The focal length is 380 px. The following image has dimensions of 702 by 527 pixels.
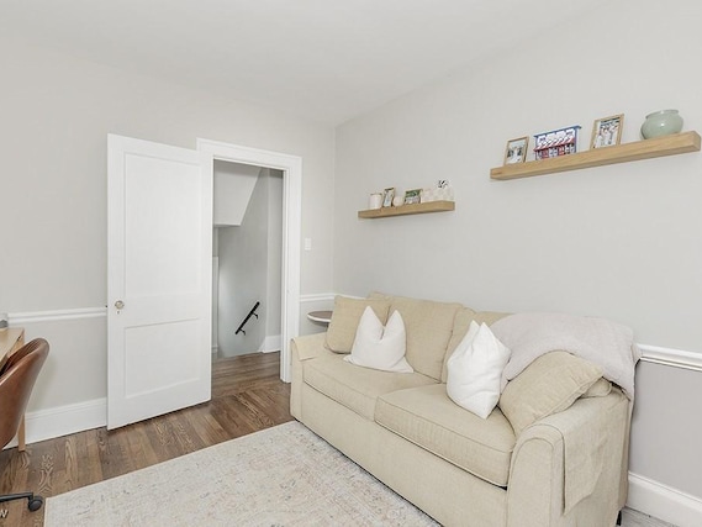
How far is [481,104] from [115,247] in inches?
110

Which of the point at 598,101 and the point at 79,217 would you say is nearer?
the point at 598,101

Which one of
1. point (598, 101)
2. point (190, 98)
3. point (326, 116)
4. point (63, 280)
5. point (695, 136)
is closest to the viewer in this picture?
point (695, 136)

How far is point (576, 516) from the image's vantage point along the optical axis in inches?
60.6

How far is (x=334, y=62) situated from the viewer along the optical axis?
107 inches

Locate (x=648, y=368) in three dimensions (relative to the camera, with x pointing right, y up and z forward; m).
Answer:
(1.50, -0.53, 1.99)

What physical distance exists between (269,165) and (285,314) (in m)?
1.46

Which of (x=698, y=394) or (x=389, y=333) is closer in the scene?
(x=698, y=394)

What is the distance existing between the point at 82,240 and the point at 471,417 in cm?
279

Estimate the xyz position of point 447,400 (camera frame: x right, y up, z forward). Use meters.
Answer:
(0.50, -0.72, 2.01)

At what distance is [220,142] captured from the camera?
10.7ft

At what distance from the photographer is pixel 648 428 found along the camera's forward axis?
78.3 inches

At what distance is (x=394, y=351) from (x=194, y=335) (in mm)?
1668

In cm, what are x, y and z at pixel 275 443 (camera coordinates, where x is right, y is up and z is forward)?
(-51, -122, 254)

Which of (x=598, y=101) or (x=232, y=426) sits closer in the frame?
(x=598, y=101)

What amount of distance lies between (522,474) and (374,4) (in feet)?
7.81

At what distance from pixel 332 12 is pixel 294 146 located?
5.51ft

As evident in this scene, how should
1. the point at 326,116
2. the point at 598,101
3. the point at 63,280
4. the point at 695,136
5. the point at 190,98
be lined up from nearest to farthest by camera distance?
the point at 695,136 < the point at 598,101 < the point at 63,280 < the point at 190,98 < the point at 326,116

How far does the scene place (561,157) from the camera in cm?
214

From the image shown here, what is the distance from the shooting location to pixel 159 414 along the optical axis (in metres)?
2.89

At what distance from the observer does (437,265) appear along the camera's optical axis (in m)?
3.03

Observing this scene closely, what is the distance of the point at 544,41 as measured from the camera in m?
2.37

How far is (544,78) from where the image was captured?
93.6 inches
